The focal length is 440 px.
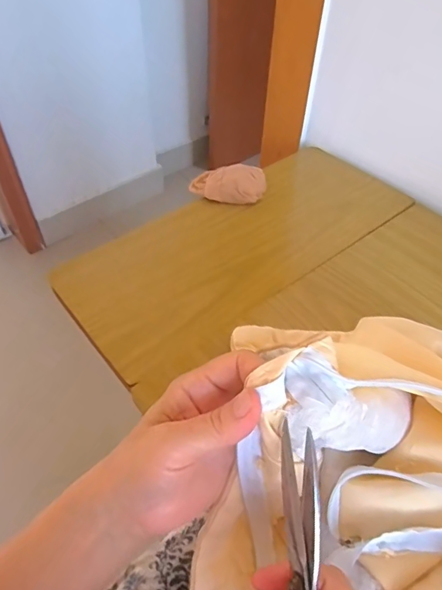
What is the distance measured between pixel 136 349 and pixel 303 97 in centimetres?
44.6

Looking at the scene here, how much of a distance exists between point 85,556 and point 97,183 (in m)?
1.507

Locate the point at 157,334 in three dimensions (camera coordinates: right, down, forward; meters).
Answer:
(-0.060, 0.037, 0.420)

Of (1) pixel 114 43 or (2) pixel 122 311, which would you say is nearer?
(2) pixel 122 311

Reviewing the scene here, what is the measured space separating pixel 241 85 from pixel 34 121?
0.747 m

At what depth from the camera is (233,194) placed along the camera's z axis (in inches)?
21.79

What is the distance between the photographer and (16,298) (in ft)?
4.995

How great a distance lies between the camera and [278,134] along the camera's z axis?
0.701 metres

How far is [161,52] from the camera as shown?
147.0 centimetres

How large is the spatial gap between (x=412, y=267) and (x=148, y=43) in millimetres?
1288

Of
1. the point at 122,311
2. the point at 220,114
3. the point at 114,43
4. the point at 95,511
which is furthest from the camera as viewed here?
the point at 220,114

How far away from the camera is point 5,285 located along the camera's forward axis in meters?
1.529

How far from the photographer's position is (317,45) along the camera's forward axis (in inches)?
22.72

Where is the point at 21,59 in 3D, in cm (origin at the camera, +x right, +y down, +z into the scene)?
(-55.2, -65.3, 123.1)

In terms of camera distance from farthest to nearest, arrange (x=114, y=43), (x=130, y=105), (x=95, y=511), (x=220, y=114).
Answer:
(x=220, y=114) > (x=130, y=105) > (x=114, y=43) > (x=95, y=511)

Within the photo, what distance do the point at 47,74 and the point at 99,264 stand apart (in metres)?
1.095

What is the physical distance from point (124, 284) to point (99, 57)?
1.190m

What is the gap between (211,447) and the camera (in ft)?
0.709

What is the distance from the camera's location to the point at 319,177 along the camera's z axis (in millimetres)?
595

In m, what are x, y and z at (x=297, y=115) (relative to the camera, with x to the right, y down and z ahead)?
(0.113, -0.265, 0.657)

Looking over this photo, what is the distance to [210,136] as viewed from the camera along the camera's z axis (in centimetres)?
180.6

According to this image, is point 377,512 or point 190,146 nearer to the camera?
point 377,512

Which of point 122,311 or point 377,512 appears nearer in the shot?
point 377,512
